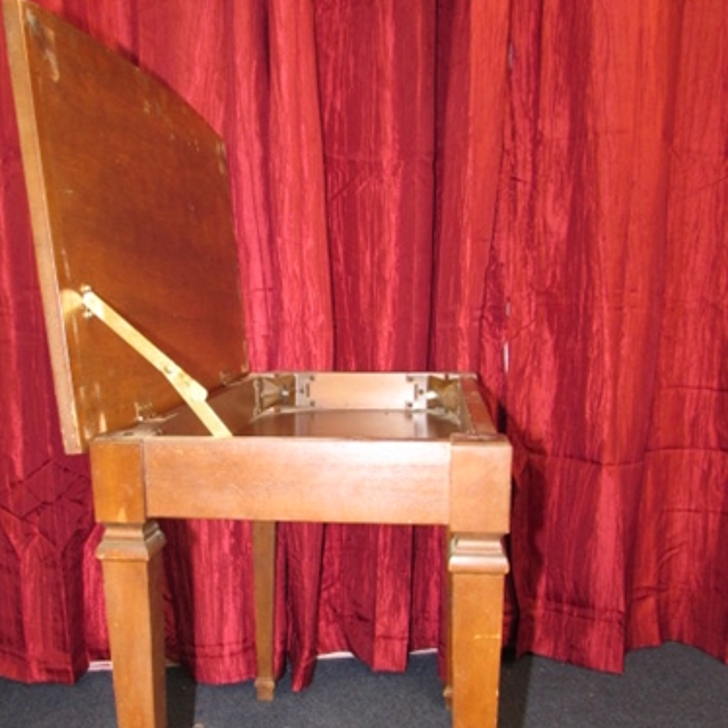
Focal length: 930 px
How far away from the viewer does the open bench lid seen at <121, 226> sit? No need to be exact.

87 cm

